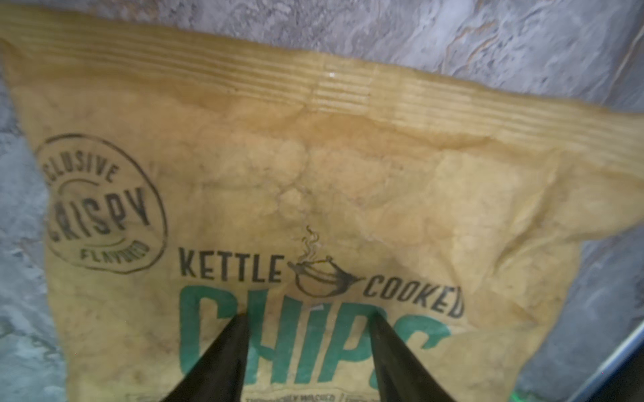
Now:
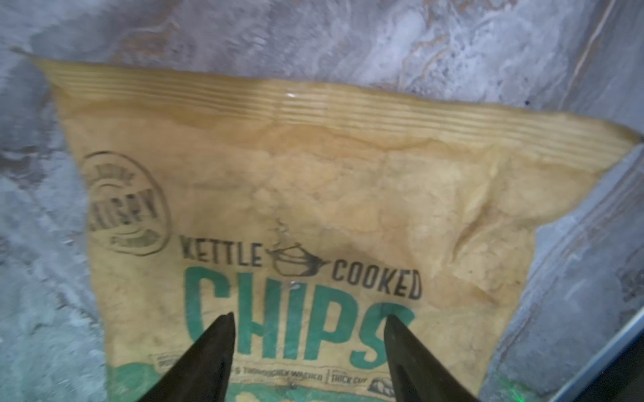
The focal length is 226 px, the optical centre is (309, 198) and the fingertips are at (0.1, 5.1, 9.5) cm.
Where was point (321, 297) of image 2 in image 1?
[347, 315]
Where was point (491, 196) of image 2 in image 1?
[546, 206]
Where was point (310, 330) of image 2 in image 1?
[328, 352]
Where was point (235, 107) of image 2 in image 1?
[257, 86]
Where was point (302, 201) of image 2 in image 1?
[341, 207]
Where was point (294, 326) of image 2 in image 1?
[311, 350]
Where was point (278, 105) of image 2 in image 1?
[313, 86]
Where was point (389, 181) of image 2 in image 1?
[439, 185]
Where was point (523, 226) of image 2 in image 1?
[573, 240]
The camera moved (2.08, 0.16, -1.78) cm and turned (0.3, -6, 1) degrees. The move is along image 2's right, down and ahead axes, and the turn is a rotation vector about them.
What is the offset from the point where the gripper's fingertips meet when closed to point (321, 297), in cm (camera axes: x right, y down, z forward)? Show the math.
Same point in image 1: (347, 315)
Lens distortion: small
Corrected for the turn = (347, 315) rotated by (-0.3, 6, -1) degrees = (374, 318)
Disparity in x = 374 − 321 = 53 px
Pixels from centre = 374 − 309 = 65 px
Depth = (focal length × move right − pixels from centre × move ahead) / disparity = (226 × 2.08 − 65 × (-1.78)) / 53 = (470.08 − (-115.7)) / 53 = 585.78 / 53 = 11.1 cm
Right of the camera ≈ 0.6 cm
Down from the camera ≈ 4.6 cm
Offset = (right, down, depth) − fingertips = (0.6, 4.6, 11.1) − (0.1, 5.1, 9.5) = (0.5, -0.5, 1.6) cm
Would the fingertips close on that exact spot? no
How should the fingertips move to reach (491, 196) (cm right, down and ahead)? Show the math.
Same point in image 1: (546, 206)
Lens distortion: small
Corrected for the turn = (546, 206) rotated by (-0.3, 6, -1) degrees = (602, 203)
Disparity in x = 602 − 491 = 111 px
Pixels from centre = 602 − 309 = 293 px
Depth = (focal length × move right − pixels from centre × move ahead) / disparity = (226 × 2.08 − 293 × (-1.78)) / 111 = (470.08 − (-521.54)) / 111 = 991.62 / 111 = 8.9 cm
Right of the camera = (x − centre x) × depth / focal length = (491 − 309) × 8.9 / 226 = 7.2 cm
Down from the camera = (y − centre y) × depth / focal length = (196 − 198) × 8.9 / 226 = -0.1 cm
Offset = (right, down, depth) − fingertips = (7.2, -0.1, 8.9) − (0.1, 5.1, 9.5) = (7.1, -5.2, -0.6) cm
Would the fingertips close on that exact spot? no
